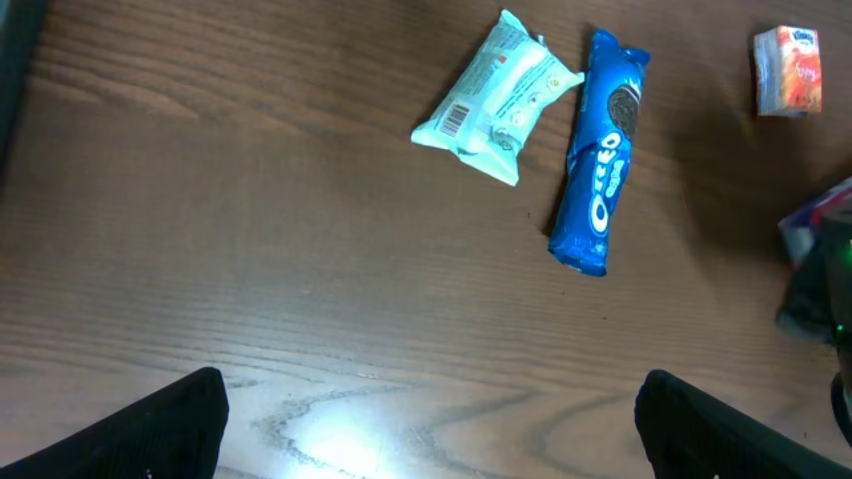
Vertical direction of the barcode from the purple package in the frame: up
The barcode, when compared with the purple package in the photo, sits on the left.
Since the barcode won't move, the blue packet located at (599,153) must go to the left in the image to meet it.
